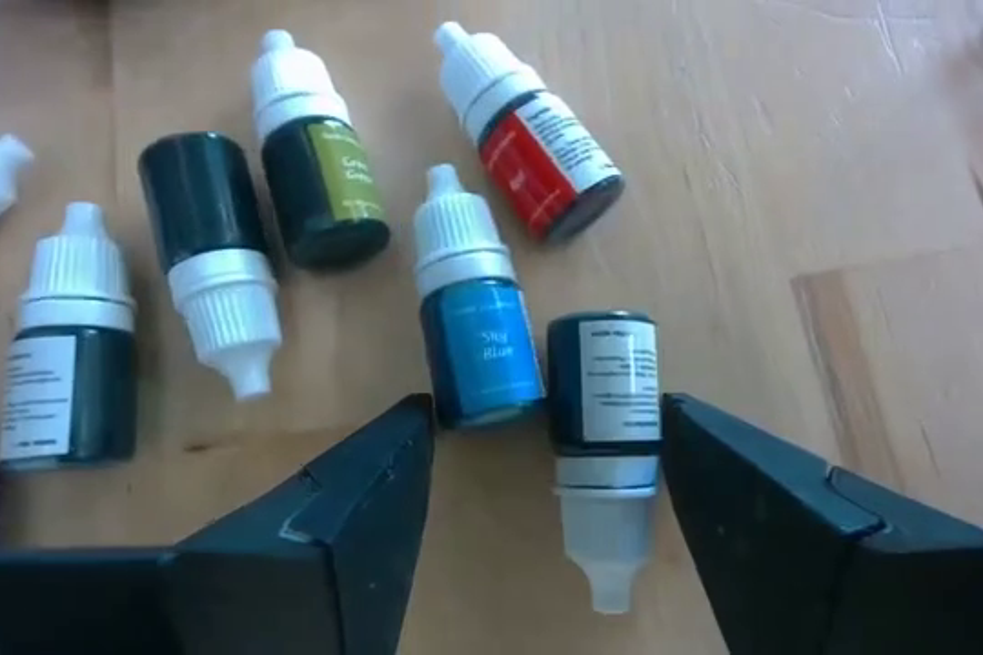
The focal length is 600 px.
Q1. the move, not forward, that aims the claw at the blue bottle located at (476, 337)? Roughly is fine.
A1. 2 centimeters to the left / 2 centimeters up.

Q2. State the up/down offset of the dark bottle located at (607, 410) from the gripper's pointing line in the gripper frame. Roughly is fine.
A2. 1 centimeter up.

